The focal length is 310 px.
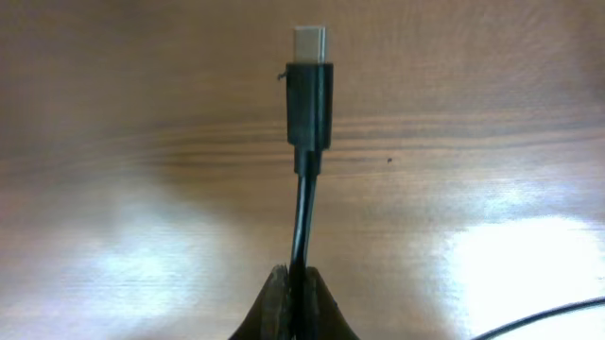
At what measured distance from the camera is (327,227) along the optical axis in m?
0.284

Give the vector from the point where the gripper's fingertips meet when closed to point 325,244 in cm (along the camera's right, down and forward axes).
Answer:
(2.5, 3.6, 19.6)

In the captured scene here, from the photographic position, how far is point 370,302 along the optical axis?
30.1 cm

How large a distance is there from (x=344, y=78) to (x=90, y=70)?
0.233 metres

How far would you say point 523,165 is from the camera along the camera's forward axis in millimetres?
238

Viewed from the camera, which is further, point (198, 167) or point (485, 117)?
point (198, 167)

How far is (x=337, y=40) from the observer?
236mm

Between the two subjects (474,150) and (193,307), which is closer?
(474,150)

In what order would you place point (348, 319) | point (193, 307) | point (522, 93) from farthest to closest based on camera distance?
point (193, 307)
point (348, 319)
point (522, 93)

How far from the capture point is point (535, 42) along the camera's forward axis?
21.3cm

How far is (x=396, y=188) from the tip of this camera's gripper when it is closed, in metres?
0.187

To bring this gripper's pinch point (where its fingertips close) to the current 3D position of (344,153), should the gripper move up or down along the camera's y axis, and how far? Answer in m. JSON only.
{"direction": "up", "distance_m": 0.048}

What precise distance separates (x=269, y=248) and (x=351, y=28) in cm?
21.0

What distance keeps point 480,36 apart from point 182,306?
38.7cm

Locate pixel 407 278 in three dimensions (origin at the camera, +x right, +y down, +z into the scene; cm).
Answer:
(10.1, 10.2, 28.6)

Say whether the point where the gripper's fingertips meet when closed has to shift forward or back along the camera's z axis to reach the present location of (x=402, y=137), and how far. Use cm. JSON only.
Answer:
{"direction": "forward", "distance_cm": 15.4}

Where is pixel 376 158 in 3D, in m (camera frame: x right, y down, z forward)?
(0.064, -0.009, 0.257)

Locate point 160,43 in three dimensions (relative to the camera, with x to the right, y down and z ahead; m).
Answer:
(-0.120, -0.108, 0.262)

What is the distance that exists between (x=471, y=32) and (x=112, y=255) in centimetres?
40.7

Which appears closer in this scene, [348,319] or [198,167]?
[198,167]

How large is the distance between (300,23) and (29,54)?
0.260 metres

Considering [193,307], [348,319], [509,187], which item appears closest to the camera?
[509,187]

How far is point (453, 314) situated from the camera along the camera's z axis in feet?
0.950

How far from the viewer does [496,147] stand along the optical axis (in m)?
0.238

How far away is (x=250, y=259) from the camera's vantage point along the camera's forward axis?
0.311 m

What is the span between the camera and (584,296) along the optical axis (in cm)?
26.1

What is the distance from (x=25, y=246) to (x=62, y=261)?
0.163 feet
